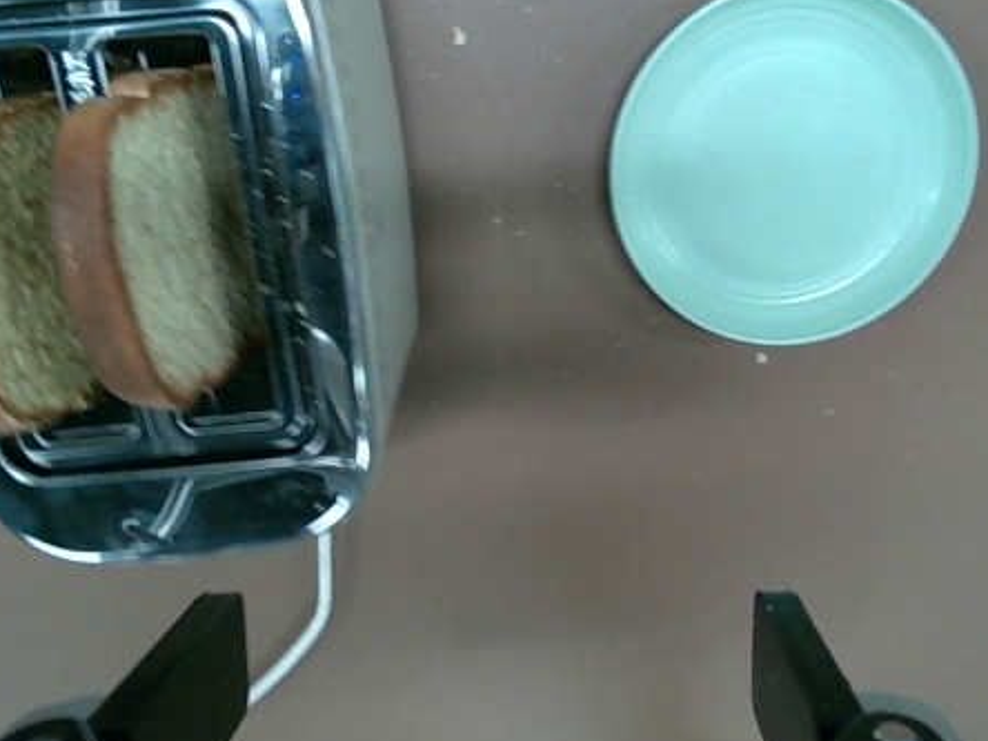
Operator: If the pale green plate at (795, 159) swapped spots with whatever lies at the centre of the frame, would the pale green plate at (795, 159) head right or left?
Robot: left
Operator: Turned upside down by a half turn, would the image show the pale green plate at (795, 159) in its left half?
Robot: yes
